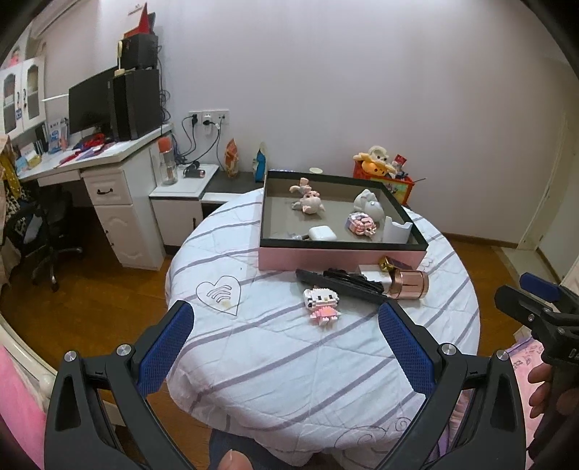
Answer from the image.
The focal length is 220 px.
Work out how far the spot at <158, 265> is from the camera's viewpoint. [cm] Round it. about 118 centimeters
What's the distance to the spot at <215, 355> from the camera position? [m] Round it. about 0.23 meters
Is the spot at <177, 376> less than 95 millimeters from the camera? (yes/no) no
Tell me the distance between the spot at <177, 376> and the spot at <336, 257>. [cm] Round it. about 28 centimeters
